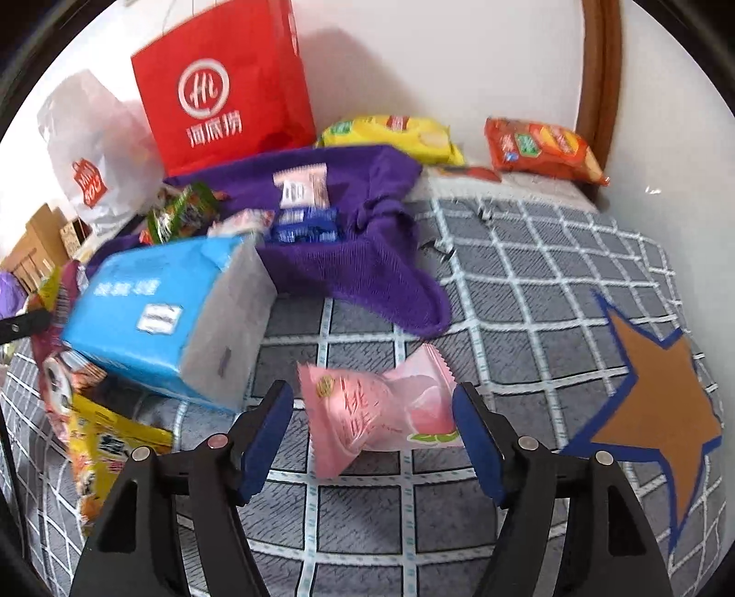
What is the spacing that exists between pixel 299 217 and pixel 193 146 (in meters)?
0.267

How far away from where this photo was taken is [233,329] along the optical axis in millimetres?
130

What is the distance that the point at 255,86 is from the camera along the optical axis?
232mm

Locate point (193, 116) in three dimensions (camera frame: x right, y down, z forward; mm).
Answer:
(-240, -264, 253)

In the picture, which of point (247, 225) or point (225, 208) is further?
point (225, 208)

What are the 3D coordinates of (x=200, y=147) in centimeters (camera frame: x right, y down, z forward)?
(-24.1, -23.1, 29.1)

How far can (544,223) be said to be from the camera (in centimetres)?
21.7

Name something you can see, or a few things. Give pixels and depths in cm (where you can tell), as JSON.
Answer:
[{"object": "purple towel", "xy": [381, 275], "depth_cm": 15.6}, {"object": "pink sweet packet", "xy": [381, 413]}, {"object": "checked bedcover", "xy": [528, 275], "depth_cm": 17.9}]

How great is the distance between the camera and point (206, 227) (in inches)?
9.68

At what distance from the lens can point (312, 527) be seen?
0.096 meters

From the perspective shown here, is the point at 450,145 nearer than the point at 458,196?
No

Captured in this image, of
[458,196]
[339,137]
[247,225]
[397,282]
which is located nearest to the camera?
[397,282]

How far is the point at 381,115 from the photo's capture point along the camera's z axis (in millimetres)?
370

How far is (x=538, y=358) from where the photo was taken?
13.8 centimetres

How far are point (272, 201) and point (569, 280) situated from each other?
0.285 m

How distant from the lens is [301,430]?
0.127m

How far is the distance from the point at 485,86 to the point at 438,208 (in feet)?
1.007

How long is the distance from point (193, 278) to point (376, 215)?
114 millimetres
